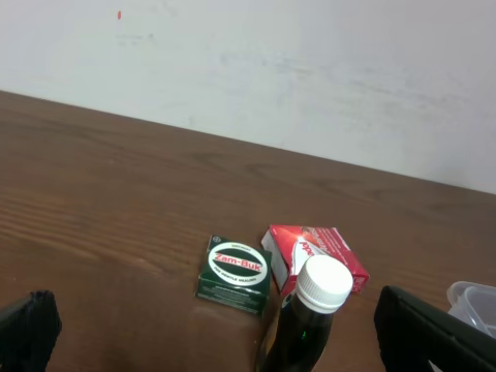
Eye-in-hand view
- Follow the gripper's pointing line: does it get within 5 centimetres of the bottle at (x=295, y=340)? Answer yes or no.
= No
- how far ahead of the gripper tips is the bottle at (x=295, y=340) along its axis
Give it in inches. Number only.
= 2.8
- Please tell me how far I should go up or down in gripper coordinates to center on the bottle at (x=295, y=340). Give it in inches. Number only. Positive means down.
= 4.0
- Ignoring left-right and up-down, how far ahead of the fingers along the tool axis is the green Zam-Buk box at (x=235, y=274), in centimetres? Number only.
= 16.2
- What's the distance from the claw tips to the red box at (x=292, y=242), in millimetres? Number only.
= 255
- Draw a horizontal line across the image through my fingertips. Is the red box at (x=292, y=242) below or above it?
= Above
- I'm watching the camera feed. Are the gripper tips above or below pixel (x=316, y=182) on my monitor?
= Below
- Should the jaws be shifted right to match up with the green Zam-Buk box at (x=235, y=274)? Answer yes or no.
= Yes
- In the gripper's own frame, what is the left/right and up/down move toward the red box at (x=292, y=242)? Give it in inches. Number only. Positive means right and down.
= (3.3, 4.9)
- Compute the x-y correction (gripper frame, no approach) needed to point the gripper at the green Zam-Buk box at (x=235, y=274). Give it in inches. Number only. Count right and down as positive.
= (0.9, 5.0)
